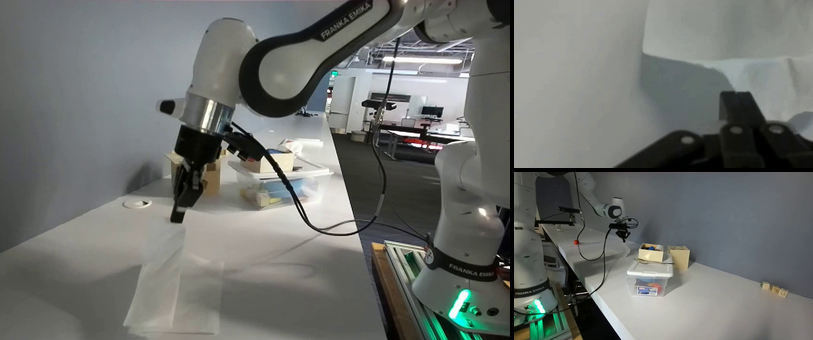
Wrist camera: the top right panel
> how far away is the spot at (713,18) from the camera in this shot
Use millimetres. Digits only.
271
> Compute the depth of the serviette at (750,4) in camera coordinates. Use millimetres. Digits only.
262
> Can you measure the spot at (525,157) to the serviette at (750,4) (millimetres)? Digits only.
274
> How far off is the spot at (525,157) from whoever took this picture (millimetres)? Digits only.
373
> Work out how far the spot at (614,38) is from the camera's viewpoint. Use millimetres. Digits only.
284
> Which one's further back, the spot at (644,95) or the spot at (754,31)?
spot at (644,95)
